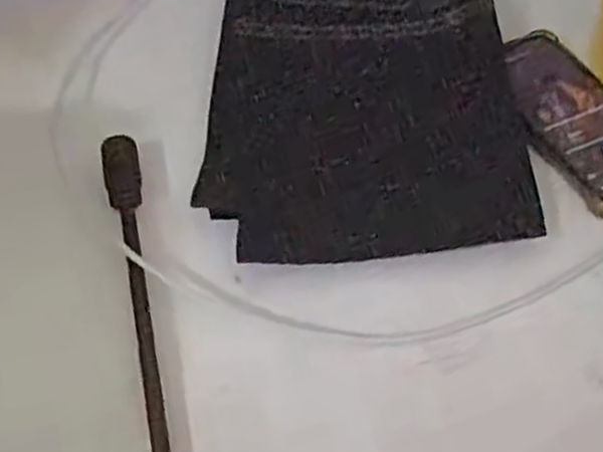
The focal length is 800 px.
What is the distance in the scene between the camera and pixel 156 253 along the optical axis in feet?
1.582

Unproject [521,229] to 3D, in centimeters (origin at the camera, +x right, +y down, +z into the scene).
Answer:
(13.7, 0.2, 49.4)

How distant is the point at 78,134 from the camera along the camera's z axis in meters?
0.534

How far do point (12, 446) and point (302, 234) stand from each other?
201mm

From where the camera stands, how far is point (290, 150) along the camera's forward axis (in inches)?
21.02

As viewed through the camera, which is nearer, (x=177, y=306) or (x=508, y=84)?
(x=177, y=306)

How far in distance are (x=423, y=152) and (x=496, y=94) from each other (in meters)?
0.072

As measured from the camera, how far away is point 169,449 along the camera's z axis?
1.345 ft

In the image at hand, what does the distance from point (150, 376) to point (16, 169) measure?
17.0 cm

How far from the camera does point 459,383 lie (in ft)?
1.472

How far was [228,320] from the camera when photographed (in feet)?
1.513

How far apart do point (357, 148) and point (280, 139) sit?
0.172 ft

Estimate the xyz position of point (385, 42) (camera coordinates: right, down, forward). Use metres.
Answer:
(0.062, -0.135, 0.583)

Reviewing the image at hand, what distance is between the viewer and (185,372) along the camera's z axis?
1.440 feet

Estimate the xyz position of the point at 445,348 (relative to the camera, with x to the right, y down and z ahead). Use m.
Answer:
(0.083, 0.071, 0.461)

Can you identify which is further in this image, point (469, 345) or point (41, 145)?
point (41, 145)

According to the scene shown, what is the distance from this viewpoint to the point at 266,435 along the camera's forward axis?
42.3cm

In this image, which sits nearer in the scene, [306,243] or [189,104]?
[306,243]

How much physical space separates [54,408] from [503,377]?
24.3 centimetres

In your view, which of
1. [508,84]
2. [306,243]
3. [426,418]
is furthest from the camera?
[508,84]

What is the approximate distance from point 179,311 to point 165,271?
0.029 meters

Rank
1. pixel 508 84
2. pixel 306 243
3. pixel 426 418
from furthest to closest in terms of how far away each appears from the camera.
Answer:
pixel 508 84, pixel 306 243, pixel 426 418

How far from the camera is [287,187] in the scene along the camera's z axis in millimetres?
516
